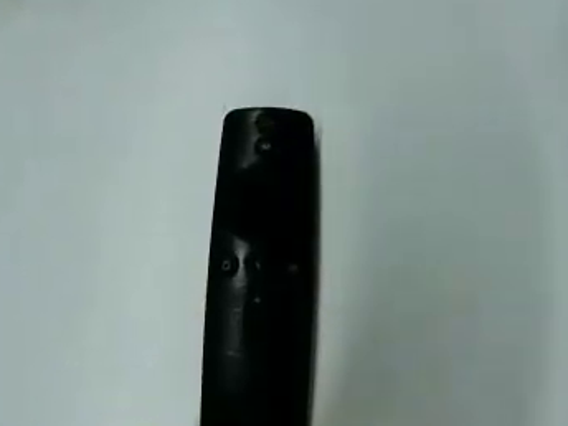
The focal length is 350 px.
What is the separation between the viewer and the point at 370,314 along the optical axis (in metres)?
0.131

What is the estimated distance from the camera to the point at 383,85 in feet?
0.552

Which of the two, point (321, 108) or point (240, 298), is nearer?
point (240, 298)

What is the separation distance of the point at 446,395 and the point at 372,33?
0.190 meters

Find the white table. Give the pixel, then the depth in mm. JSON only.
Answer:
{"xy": [43, 172], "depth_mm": 150}

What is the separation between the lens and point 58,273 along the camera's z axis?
134 millimetres

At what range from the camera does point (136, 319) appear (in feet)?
0.422

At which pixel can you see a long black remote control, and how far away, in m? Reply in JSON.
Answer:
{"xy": [256, 306], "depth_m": 0.120}

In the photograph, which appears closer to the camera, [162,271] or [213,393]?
[213,393]

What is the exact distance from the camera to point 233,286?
12.2 centimetres

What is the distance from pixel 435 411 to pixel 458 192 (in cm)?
9.8

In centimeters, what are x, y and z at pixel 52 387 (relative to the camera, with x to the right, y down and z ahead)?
(-10.4, 7.5, 11.7)

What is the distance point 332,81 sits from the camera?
0.168 m

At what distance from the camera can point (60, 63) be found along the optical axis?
0.176m

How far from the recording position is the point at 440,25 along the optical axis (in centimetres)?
18.9

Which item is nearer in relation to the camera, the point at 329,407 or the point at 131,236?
the point at 329,407

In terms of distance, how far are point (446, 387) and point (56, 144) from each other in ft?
0.727

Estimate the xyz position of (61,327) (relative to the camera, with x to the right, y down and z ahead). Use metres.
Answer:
(-0.098, 0.048, 0.126)

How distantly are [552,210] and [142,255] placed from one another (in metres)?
0.207
